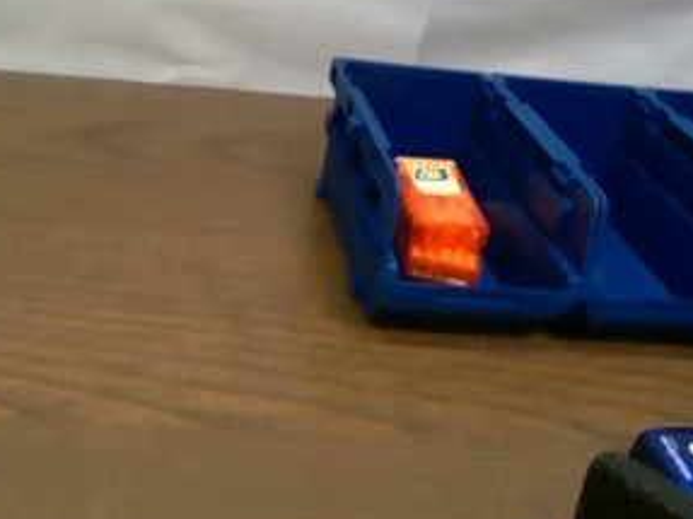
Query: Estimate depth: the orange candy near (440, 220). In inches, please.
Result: 16.6 in
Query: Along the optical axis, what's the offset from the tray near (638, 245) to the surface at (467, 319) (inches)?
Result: -4.0 in
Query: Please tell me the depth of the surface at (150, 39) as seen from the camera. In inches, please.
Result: 22.8 in
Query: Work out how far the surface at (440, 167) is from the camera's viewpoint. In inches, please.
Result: 18.0 in
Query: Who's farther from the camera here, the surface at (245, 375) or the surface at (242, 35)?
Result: the surface at (242, 35)
